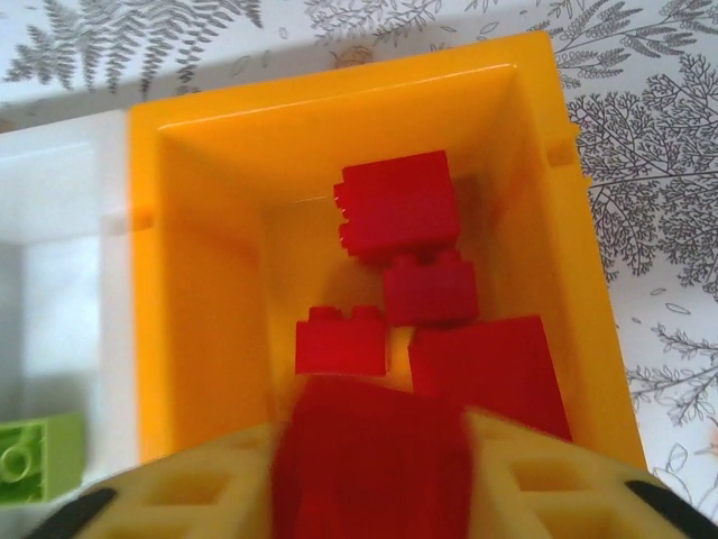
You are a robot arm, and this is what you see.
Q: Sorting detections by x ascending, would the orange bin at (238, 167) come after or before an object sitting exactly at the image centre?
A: before
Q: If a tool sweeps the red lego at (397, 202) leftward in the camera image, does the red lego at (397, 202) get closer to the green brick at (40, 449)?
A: yes
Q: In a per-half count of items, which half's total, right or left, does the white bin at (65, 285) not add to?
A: right
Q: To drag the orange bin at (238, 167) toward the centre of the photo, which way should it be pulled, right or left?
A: right
